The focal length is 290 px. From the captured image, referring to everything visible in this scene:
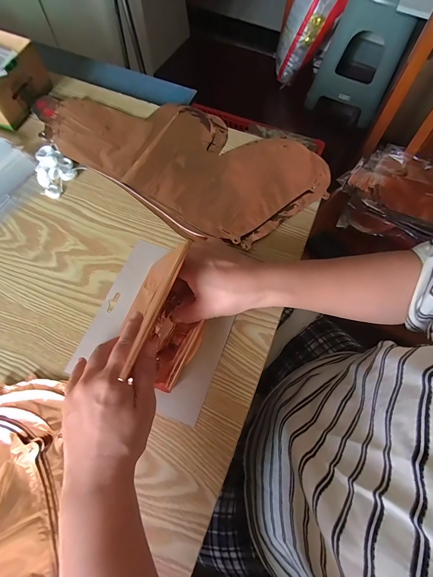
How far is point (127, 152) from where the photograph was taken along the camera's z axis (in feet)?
1.495

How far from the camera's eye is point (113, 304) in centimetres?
36.6

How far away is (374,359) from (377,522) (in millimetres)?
170

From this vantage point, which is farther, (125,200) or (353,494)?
(125,200)

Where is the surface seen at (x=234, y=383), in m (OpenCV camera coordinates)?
(0.021, 0.110, 0.331)

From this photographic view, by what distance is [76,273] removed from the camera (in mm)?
383

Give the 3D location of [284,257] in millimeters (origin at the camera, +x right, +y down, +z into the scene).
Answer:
(94, -44, 395)

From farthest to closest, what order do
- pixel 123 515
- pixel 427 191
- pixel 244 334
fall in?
pixel 427 191, pixel 244 334, pixel 123 515

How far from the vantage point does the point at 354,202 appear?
737 millimetres

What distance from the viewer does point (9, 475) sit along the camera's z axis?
29.7 centimetres

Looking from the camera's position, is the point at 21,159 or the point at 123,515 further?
the point at 21,159

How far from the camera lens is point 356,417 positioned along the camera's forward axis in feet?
0.986

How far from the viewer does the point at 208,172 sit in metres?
0.452

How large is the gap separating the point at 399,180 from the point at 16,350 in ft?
2.989

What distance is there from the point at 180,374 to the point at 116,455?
0.125m

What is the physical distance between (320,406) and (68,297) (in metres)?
0.353

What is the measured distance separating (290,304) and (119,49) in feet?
3.906

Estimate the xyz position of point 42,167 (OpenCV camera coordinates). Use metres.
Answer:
(-0.264, -0.184, 0.434)

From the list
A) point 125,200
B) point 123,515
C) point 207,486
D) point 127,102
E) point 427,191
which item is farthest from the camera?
point 427,191

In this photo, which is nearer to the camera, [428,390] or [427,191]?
[428,390]

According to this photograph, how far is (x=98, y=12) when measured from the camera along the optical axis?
908 mm

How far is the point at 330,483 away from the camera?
10.27 inches

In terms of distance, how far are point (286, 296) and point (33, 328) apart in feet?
1.012
